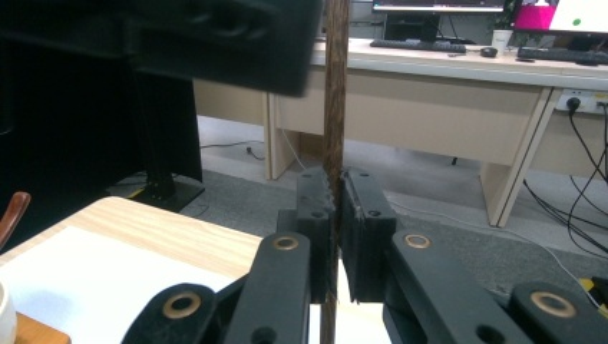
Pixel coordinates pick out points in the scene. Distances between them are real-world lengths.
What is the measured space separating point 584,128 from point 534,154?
179 mm

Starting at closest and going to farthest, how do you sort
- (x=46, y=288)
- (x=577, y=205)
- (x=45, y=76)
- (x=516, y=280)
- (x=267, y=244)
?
(x=267, y=244) → (x=46, y=288) → (x=45, y=76) → (x=516, y=280) → (x=577, y=205)

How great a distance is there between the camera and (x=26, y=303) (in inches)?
12.75

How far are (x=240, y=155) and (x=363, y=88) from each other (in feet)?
3.457

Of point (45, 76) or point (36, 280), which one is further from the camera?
point (45, 76)

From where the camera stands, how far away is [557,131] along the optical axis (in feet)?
4.004

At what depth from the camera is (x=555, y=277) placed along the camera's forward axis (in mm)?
1225

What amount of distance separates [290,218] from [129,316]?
0.312 metres

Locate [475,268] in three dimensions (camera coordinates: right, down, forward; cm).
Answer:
(69.8, 38.7, 125.8)

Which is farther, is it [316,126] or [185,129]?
[316,126]

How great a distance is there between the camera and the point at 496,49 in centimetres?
132.5

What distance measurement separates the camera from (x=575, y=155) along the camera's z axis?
1.235m

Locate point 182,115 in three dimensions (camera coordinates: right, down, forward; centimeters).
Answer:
(-52.9, -25.5, 136.0)

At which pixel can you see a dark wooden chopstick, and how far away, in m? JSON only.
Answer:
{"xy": [334, 108], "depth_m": 0.092}

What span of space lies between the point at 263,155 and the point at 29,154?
127.9 centimetres

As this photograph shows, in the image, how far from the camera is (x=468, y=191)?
1784mm

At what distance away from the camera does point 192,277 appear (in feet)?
1.170

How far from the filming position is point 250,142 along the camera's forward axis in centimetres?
234.6
